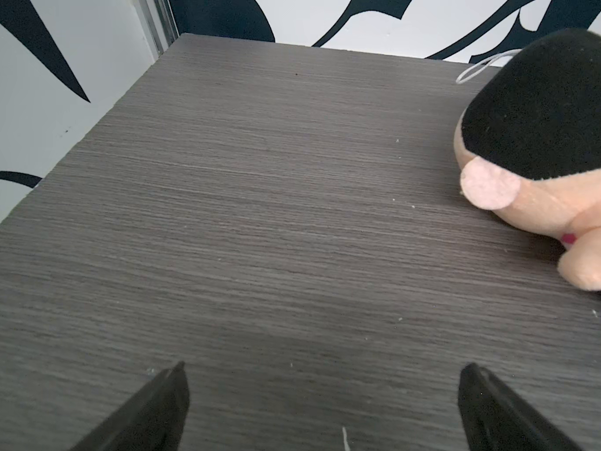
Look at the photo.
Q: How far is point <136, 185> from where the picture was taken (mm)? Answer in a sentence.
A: I'd estimate 237 millimeters.
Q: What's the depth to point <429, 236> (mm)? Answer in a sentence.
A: Its depth is about 196 millimeters.
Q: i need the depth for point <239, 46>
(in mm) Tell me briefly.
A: Looks like 393 millimeters.
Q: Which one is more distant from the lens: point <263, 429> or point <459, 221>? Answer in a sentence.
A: Point <459, 221> is the more distant one.
